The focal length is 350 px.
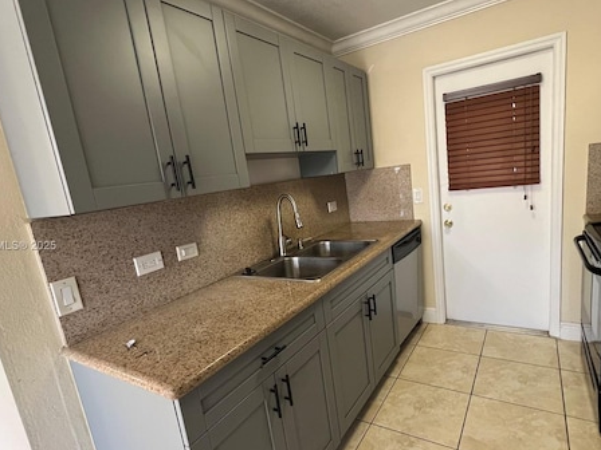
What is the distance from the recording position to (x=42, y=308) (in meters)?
1.27

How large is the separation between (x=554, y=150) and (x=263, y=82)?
78.3 inches

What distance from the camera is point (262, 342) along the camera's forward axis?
48.4 inches

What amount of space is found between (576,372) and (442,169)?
169 cm

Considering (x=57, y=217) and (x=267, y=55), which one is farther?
(x=267, y=55)

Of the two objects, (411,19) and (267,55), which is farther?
(411,19)

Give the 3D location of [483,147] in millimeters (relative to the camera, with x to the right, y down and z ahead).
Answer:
(1381, -569, 2632)

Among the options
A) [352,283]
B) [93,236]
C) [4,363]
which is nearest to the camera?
[4,363]

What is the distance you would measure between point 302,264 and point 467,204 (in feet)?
4.86

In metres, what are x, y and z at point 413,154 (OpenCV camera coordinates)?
(0.94, -0.57, 2.90)

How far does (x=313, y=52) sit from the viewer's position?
2.28m

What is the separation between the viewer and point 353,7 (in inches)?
96.3

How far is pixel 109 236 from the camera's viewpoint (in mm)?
1464

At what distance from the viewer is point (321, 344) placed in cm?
158

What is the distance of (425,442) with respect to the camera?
1.75 m

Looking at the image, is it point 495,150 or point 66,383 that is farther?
point 495,150

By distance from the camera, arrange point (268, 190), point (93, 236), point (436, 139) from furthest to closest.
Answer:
point (436, 139), point (268, 190), point (93, 236)

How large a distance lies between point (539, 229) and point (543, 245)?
13 centimetres

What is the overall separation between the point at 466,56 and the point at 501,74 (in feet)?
0.91

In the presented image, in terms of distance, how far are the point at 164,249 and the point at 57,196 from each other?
588 millimetres

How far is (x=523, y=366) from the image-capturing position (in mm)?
2275

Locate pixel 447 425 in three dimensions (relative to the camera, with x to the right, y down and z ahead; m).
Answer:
(0.82, 1.11, 1.85)

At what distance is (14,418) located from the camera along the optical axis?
1267 mm
